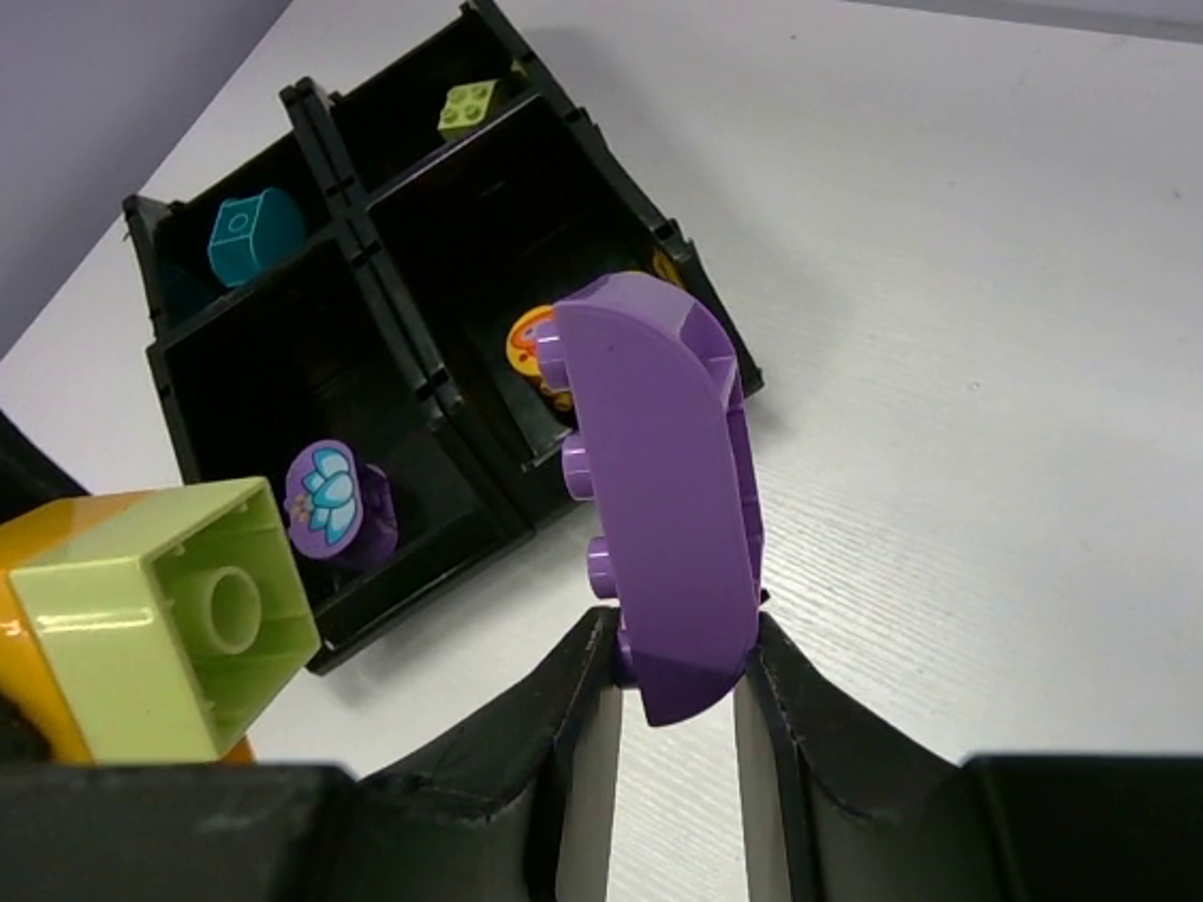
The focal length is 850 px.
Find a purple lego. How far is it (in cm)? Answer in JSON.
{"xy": [637, 351], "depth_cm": 10.6}
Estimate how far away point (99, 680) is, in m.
0.112
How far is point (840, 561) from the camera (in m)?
0.354
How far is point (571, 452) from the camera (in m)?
0.116
